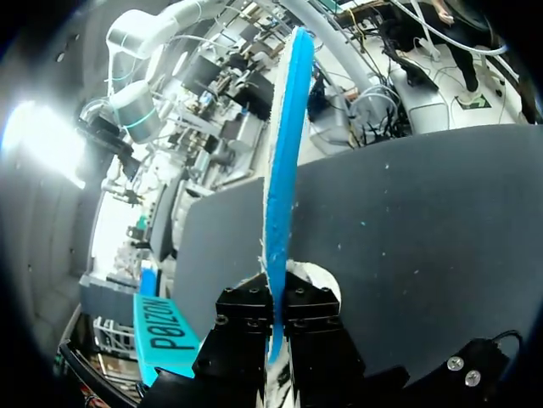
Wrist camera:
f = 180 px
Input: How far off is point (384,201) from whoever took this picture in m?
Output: 0.157
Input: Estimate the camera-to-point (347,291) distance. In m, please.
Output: 0.155
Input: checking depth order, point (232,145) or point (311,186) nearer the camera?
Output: point (311,186)
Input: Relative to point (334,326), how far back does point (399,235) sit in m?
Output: 0.072
